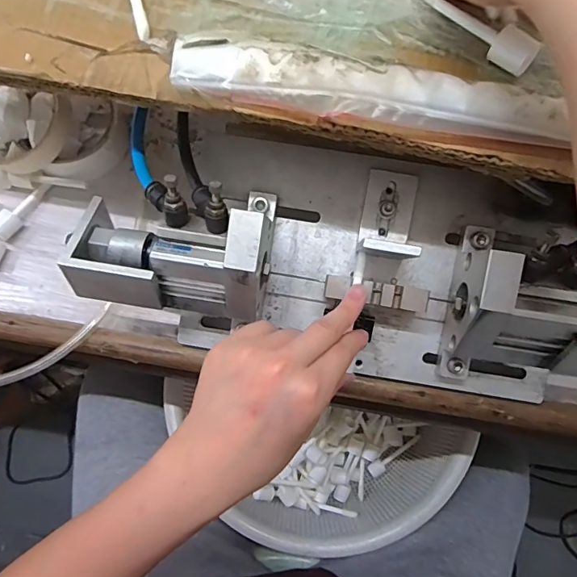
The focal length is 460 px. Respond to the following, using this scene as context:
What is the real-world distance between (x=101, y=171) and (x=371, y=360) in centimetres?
27.8

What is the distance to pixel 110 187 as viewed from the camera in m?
0.41

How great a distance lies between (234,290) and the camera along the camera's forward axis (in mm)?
294

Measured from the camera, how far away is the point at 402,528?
1.559 ft

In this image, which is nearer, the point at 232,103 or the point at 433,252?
the point at 232,103

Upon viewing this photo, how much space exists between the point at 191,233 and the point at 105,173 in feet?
0.53

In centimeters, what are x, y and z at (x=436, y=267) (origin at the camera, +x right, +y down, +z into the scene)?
(11.0, -1.5, 33.5)

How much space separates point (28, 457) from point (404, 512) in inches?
35.38

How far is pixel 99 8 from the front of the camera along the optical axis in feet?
0.92

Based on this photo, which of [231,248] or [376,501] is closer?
[231,248]

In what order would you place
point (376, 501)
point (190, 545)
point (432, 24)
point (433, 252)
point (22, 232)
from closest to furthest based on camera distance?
point (432, 24) < point (433, 252) < point (22, 232) < point (190, 545) < point (376, 501)

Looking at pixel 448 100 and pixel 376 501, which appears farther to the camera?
pixel 376 501

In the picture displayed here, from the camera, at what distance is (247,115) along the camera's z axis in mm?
259

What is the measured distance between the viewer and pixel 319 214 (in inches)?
13.43

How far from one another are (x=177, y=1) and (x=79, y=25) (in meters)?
0.06

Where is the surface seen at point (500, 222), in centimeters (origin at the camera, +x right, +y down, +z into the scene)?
(15.4, -4.8, 32.9)

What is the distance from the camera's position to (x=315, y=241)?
341 mm

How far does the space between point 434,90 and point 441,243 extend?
122 mm

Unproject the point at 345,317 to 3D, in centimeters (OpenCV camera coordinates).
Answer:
(3.6, 1.9, 28.7)

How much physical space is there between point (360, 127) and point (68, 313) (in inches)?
10.77

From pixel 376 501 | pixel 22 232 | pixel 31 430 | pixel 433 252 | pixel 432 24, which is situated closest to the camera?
pixel 432 24

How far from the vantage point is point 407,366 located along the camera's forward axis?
0.34 metres

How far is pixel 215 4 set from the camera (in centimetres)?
27.8
